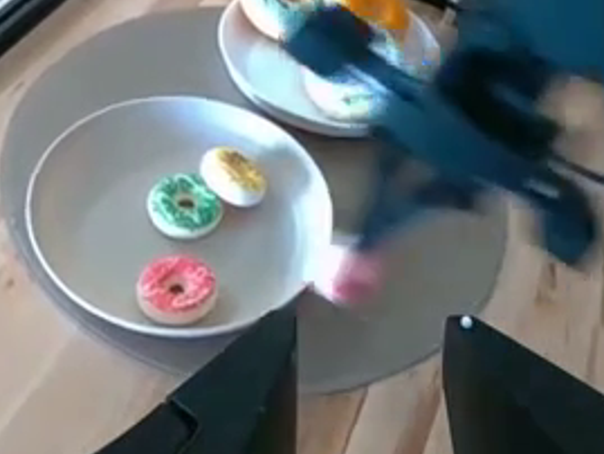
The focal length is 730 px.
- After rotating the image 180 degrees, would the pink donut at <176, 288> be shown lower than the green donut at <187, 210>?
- no
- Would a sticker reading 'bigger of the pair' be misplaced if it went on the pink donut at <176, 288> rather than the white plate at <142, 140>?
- yes
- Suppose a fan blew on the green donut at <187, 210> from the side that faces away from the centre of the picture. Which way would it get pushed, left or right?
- right
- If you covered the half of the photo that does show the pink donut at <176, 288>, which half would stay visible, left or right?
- right
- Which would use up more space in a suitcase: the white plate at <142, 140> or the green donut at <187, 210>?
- the white plate
